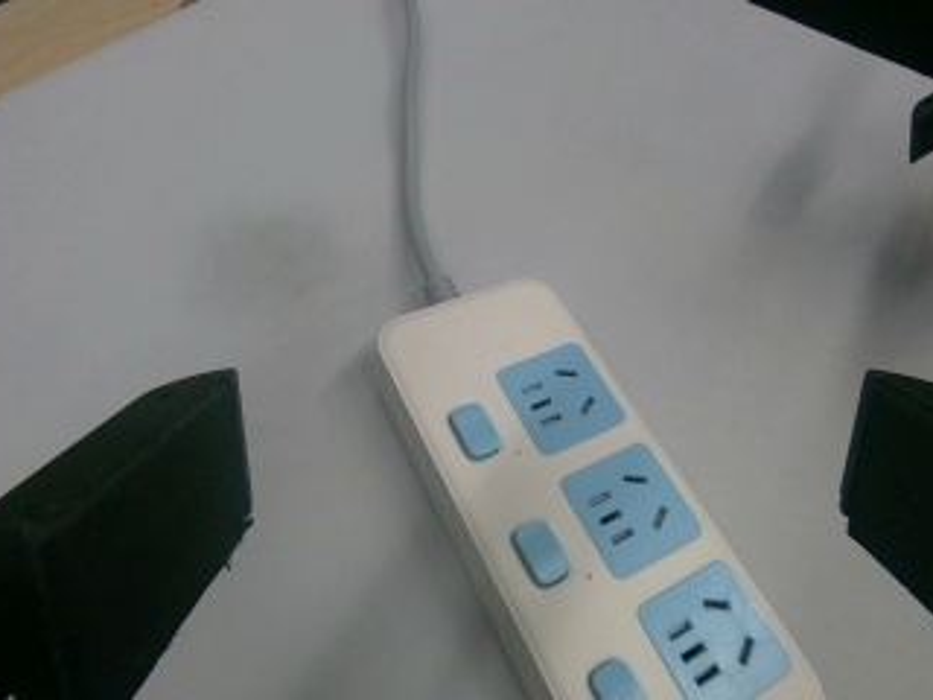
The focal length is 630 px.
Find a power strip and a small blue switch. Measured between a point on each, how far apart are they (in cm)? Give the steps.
Power strip: pixel (616, 590), depth ≈ 17.7 cm
Small blue switch: pixel (535, 543), depth ≈ 17.9 cm
Difference across the image ≈ 2.6 cm
Depth difference = 17.9 - 17.7 = 0.2 cm
Distance = √(difference across the image² + depth difference²) = √(2.6² + 0.2²) = 2.6 cm
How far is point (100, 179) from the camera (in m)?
0.27
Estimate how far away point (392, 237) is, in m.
0.28
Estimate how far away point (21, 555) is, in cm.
5.3
